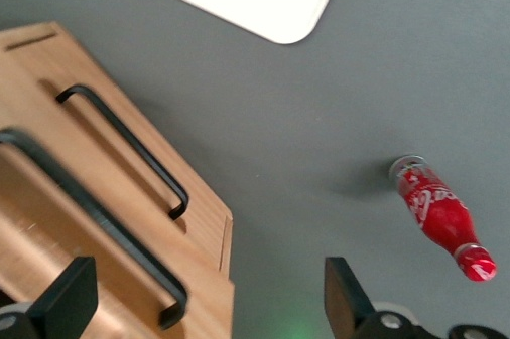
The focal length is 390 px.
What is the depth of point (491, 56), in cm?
45.9
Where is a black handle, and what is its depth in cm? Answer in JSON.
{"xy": [16, 137], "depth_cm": 24.2}
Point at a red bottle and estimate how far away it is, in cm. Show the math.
Pixel: (441, 216)
Endpoints: (426, 235), (462, 203)
Span in the image = sqrt((462 - 426)**2 + (235 - 203)**2) = 48 px
Physical span ~ 5.3 cm
Distance from the camera = focal length * physical span / span in the image = 390 * 5.3 / 48 = 43.1 cm
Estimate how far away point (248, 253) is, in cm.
59.2
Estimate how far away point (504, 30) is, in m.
0.446
